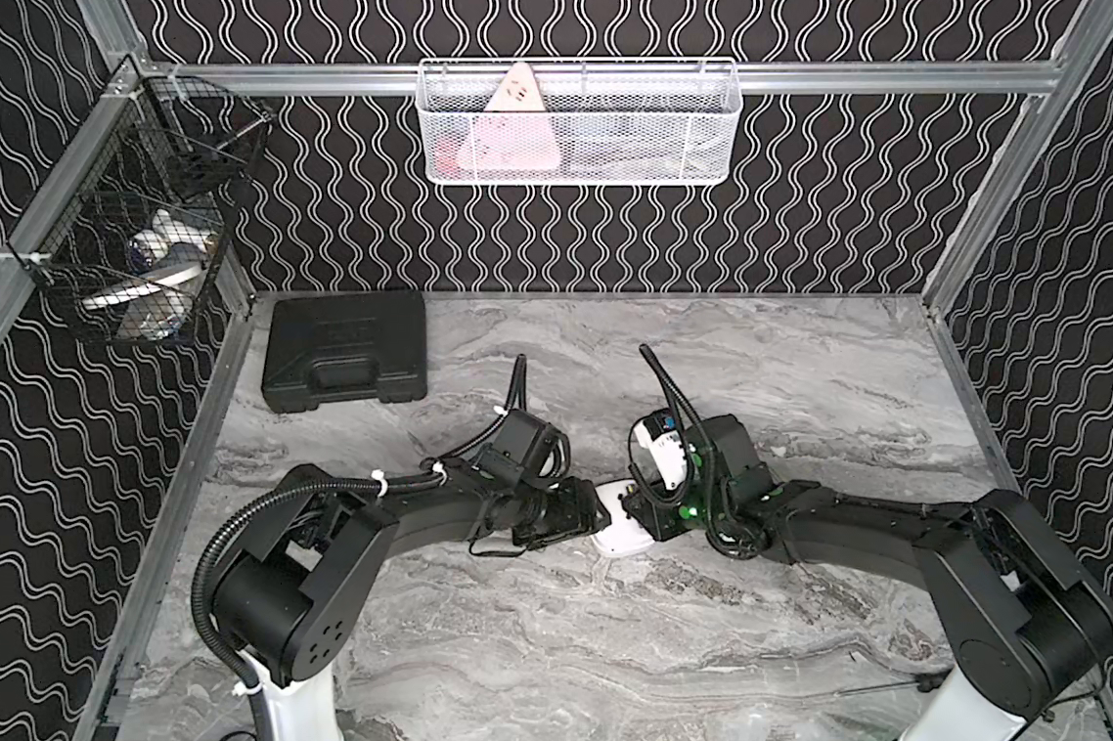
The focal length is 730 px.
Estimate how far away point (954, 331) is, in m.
1.26
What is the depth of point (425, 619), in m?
0.89
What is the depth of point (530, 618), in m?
0.89
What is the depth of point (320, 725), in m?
0.61
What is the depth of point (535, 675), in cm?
85.0
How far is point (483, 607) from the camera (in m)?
0.90
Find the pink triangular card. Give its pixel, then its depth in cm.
(513, 133), 88.2 cm
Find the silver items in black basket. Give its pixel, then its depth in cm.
(163, 259), 87.7 cm
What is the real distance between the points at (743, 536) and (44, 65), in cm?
89.9
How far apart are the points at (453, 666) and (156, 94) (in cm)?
81.3
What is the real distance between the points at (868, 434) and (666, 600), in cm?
40.2
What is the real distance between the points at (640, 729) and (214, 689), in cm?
48.9
